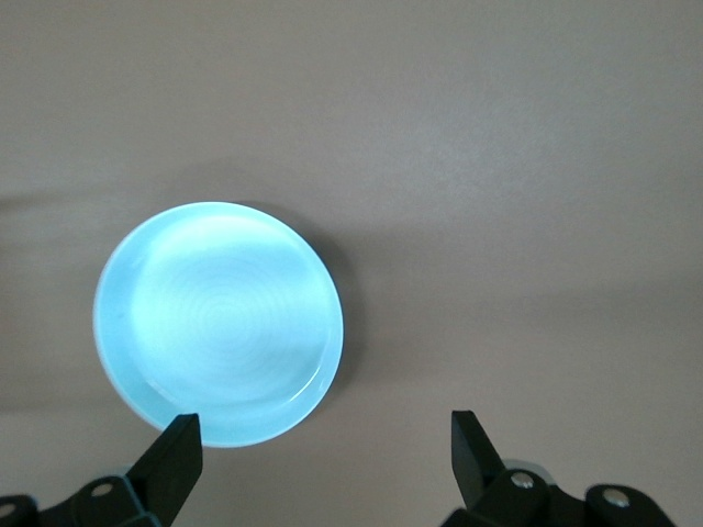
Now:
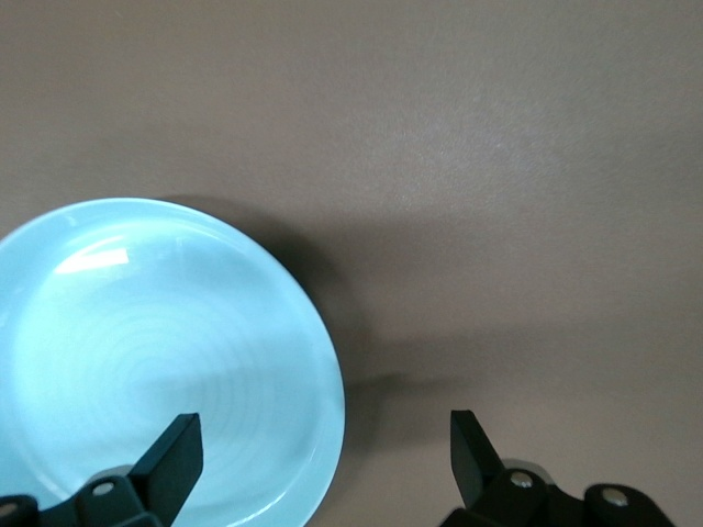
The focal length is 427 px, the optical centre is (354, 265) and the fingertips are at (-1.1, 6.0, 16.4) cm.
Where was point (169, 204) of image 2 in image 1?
[244, 207]
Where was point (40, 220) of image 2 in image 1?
[159, 215]
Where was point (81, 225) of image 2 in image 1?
[185, 218]
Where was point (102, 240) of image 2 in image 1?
[197, 229]
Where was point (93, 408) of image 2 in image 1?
[183, 336]
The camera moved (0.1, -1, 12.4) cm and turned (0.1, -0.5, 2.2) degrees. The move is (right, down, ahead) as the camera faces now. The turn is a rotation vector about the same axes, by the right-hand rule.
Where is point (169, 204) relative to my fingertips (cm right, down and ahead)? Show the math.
Match in image 1: (244, 207)
Lens distortion: small
Without the rotation = (244, 207) rotated by (-0.1, 0.5, -2.2) degrees = (246, 212)
Parallax in x = 246 − 169 = 77 px
Pixels from centre = 246 − 354 = -108 px
Depth = (focal length × move right − pixels from centre × move ahead) ÷ parallax = (427 × 0.1 − (-108) × 12.4) ÷ 77 = (42.7 − (-1339.2)) ÷ 77 = 1381.9 ÷ 77 = 17.9 cm
Right of the camera = (x − centre x) × depth ÷ focal length = (169 − 354) × 17.9 ÷ 427 = -7.8 cm
Down from the camera = (y − centre y) × depth ÷ focal length = (204 − 265) × 17.9 ÷ 427 = -2.6 cm
Offset = (right, down, depth) − fingertips = (-7.8, -2.6, 17.9) − (-1.1, 6.0, 16.4) = (-6.7, -8.6, 1.5) cm
Between the fingers? no
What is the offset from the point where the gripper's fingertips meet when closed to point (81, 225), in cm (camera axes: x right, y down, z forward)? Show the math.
Match in image 1: (185, 218)
Lens distortion: small
Without the rotation = (185, 218) rotated by (-0.1, 0.5, -2.2) degrees = (188, 225)
Parallax in x = 188 − 81 = 107 px
Pixels from centre = 188 − 354 = -166 px
Depth = (focal length × move right − pixels from centre × move ahead) ÷ parallax = (427 × 0.1 − (-166) × 12.4) ÷ 107 = (42.7 − (-2058.4)) ÷ 107 = 2101.1 ÷ 107 = 19.6 cm
Right of the camera ≈ -12.7 cm
Down from the camera ≈ -1.8 cm
Offset = (right, down, depth) − fingertips = (-12.7, -1.8, 19.6) − (-1.1, 6.0, 16.4) = (-11.6, -7.8, 3.2) cm
Between the fingers? no
